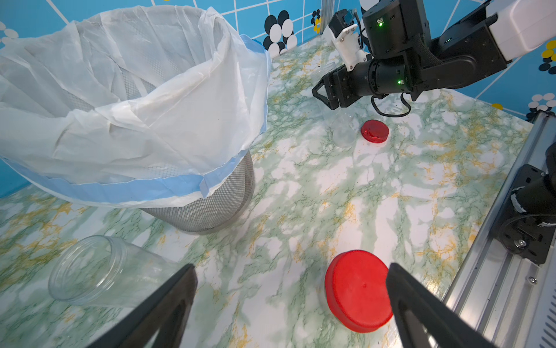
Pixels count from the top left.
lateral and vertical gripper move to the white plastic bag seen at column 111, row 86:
Left: 25.8 cm and up: 5.4 cm
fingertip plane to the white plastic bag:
23.8 cm
